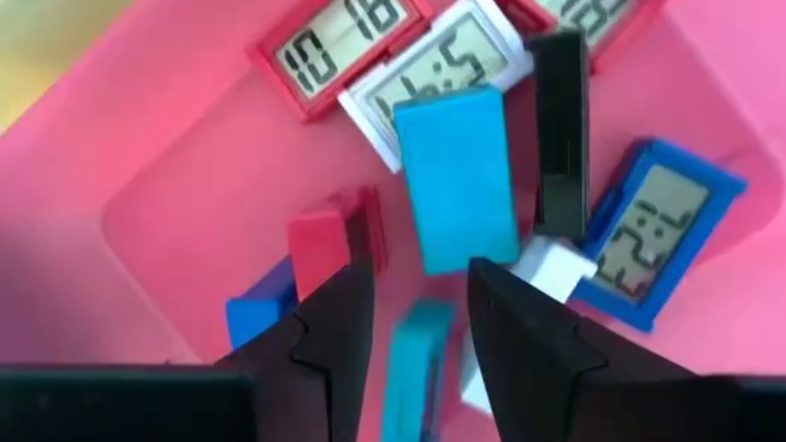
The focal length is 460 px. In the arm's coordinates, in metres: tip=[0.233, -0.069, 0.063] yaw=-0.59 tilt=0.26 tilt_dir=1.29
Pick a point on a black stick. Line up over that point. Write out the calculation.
Black stick: at (560, 128)
Going straight down, the gripper lands at: (417, 236)
Offset right in the picture ≈ 0.042 m
Offset up in the picture ≈ 0.036 m
Picture right, in the arm's axes = (cos(yaw), sin(yaw)) = (cos(-0.59), sin(-0.59)) = (0.831, -0.556)
Picture up, in the arm's axes = (-sin(yaw), cos(yaw)) = (0.556, 0.831)
Move = offset right × picture right + offset up × picture up = 0.042 × (0.831, -0.556) + 0.036 × (0.556, 0.831) = (0.055, 0.007) m
New position = tip + move = (0.233, -0.069) + (0.055, 0.007) = (0.288, -0.062) m
Length of the move = √(0.055² + 0.007²) = 0.055 m
Lined up to begin with (within 0.02 m)? 0.055 ≥ 0.02, so no
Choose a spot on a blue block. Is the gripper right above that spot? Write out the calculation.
Blue block: at (458, 177)
Going straight down, the gripper lands at: (417, 236)
Offset right in the picture ≈ 0.013 m
Offset up in the picture ≈ 0.021 m
Picture right, in the arm's axes = (cos(yaw), sin(yaw)) = (cos(-0.59), sin(-0.59)) = (0.831, -0.556)
Picture up, in the arm's axes = (-sin(yaw), cos(yaw)) = (0.556, 0.831)
Move = offset right × picture right + offset up × picture up = 0.013 × (0.831, -0.556) + 0.021 × (0.556, 0.831) = (0.022, 0.010) m
New position = tip + move = (0.233, -0.069) + (0.022, 0.010) = (0.255, -0.059) m
Length of the move = √(0.022² + 0.010²) = 0.024 m
Lined up (within 0.02 m)? 0.024 ≥ 0.02, so no
